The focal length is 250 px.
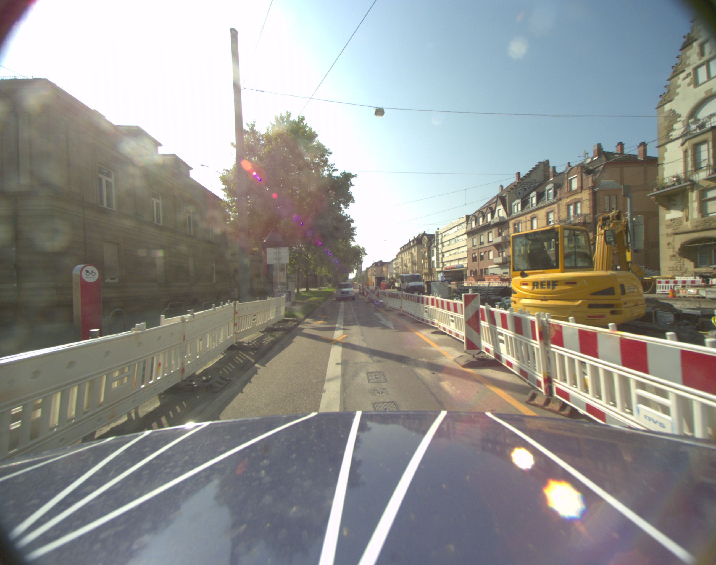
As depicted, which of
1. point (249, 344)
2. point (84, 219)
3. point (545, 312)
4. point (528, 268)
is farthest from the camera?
point (84, 219)

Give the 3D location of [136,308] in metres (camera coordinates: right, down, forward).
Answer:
(-12.64, 1.31, 14.27)

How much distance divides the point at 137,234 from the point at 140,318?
5246 mm

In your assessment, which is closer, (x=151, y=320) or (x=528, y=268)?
(x=528, y=268)

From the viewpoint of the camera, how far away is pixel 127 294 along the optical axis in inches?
543

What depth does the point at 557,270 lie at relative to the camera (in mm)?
4960

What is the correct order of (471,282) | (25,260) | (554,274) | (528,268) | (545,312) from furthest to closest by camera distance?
(471,282)
(25,260)
(528,268)
(554,274)
(545,312)

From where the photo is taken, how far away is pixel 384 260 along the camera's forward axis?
16.0 metres

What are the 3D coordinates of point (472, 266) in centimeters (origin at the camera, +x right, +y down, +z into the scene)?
(2501, -406, 5546)

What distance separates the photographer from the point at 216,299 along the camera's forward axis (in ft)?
77.2

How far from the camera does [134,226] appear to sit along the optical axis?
47.2ft

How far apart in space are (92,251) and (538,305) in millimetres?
17777

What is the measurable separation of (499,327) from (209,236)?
24.9m

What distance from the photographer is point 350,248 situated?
77691 mm

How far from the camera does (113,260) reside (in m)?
13.4

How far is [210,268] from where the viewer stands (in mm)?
22381

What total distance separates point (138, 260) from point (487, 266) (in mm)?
51906

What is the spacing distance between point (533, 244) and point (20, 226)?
18572mm

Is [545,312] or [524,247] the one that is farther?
[524,247]

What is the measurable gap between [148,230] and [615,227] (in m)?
21.4

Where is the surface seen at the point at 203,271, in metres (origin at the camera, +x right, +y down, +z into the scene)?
(-13.22, -1.19, 21.27)

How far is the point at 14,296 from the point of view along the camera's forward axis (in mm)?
10230

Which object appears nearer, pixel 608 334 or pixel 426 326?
pixel 608 334
